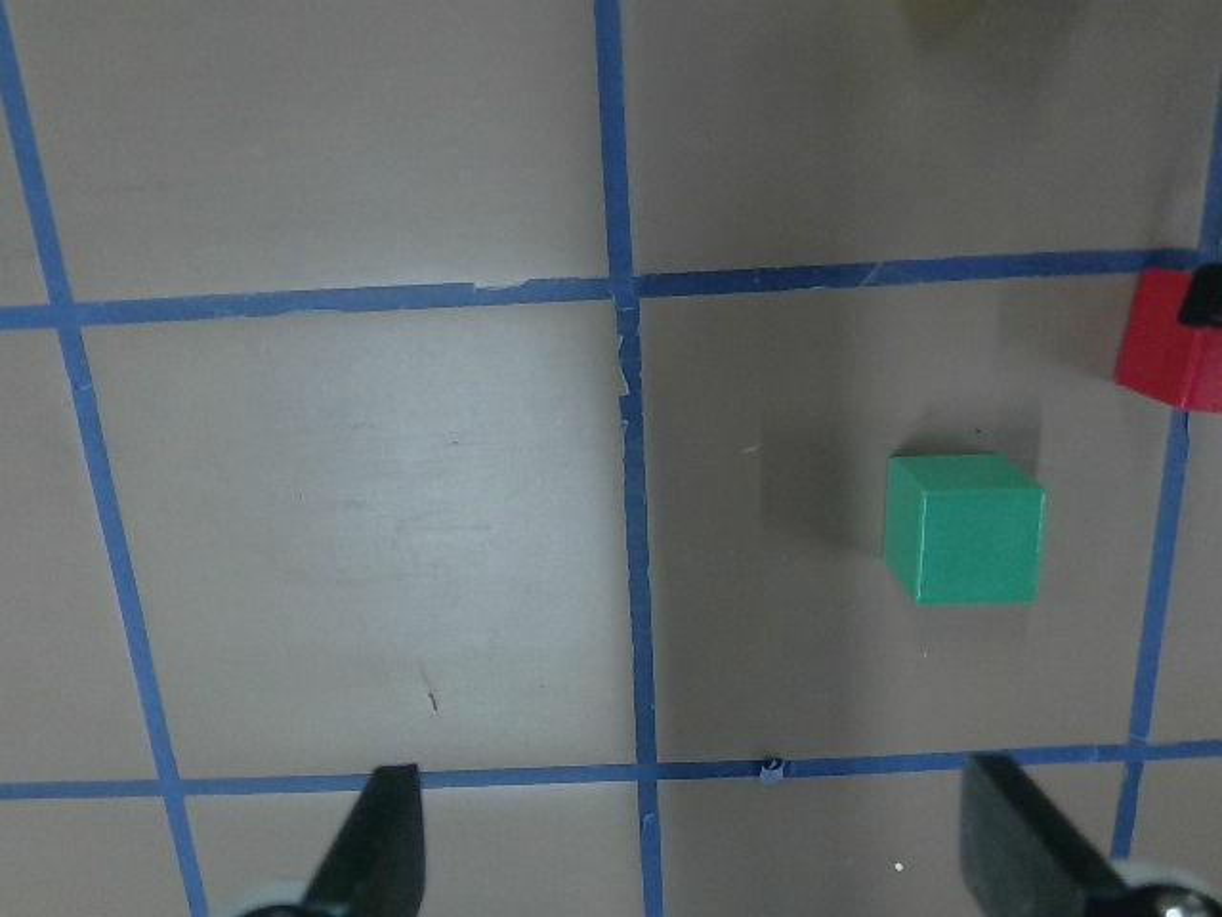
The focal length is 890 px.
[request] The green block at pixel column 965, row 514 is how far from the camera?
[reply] Roughly 34.8 cm
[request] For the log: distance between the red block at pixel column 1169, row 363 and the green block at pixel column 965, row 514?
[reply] Roughly 9.8 cm
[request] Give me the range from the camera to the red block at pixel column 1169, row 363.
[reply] Roughly 34.3 cm
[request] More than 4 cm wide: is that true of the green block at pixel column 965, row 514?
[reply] Yes
